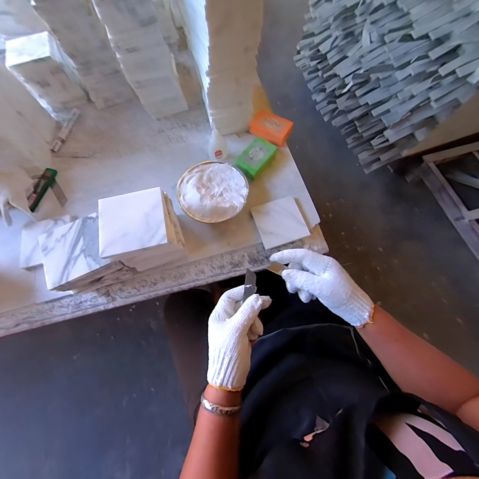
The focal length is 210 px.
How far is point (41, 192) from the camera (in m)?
0.492
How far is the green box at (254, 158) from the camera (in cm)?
50.5
